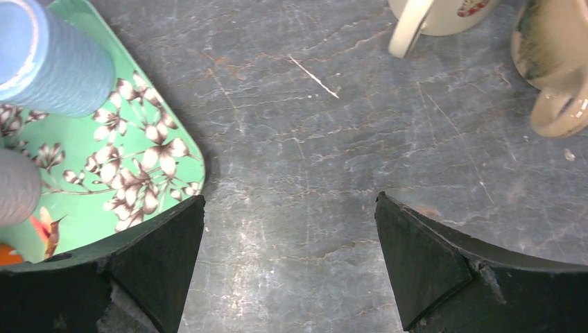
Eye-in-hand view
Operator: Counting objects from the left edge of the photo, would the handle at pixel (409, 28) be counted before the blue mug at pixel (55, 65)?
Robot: no
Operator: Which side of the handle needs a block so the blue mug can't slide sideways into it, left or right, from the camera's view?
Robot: left
